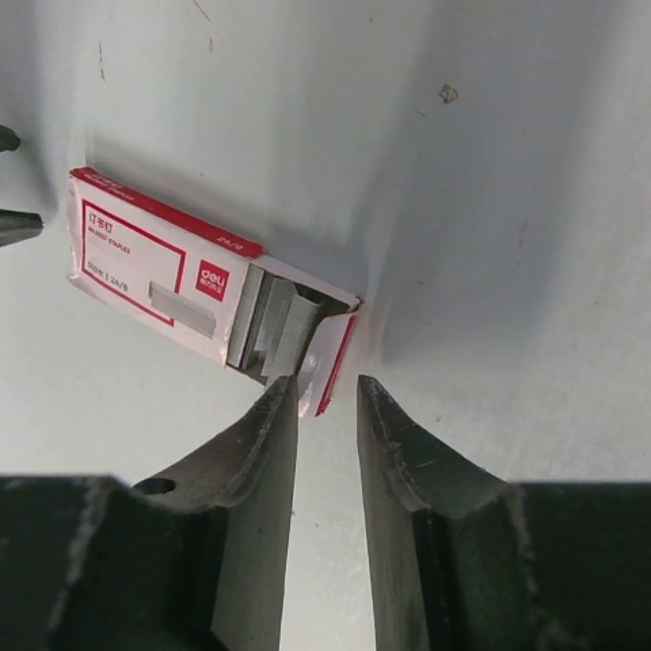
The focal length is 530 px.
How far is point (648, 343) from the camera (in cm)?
11.5
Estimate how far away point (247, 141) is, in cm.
13.7
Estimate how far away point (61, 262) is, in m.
0.182
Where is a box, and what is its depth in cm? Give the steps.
Location: (205, 285)
Endpoints: (172, 339), (229, 232)
Size in pixels = sqrt((229 - 172)^2 + (339 - 232)^2) = 121 px
Physical size: about 3.6 cm
Distance from the camera = focal length * physical size / size in pixels = 530 * 3.6 / 121 = 15.8 cm
